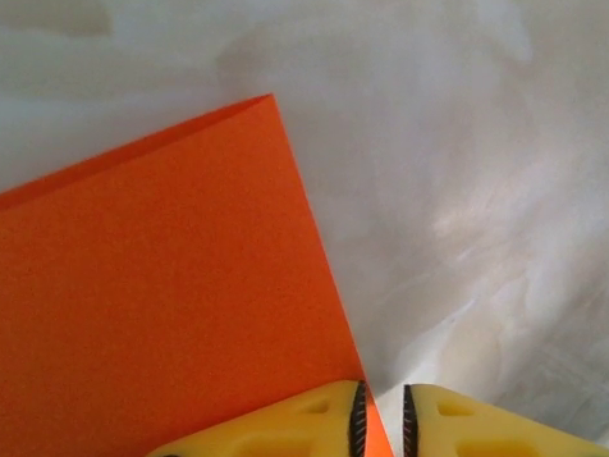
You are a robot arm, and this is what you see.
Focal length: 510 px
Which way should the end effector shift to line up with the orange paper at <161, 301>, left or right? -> left
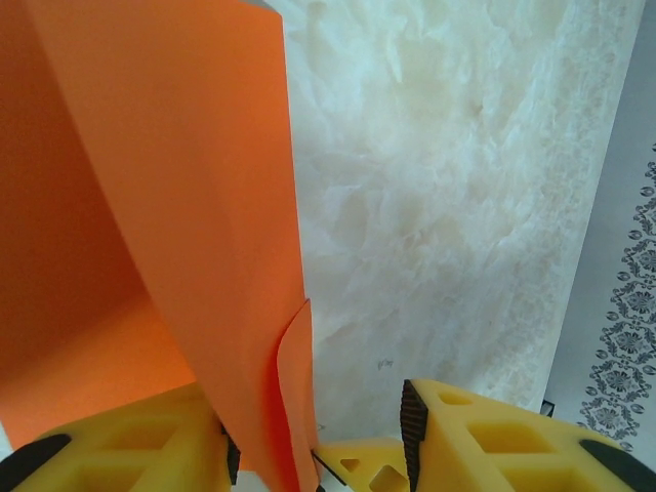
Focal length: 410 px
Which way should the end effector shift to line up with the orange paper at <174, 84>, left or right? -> left
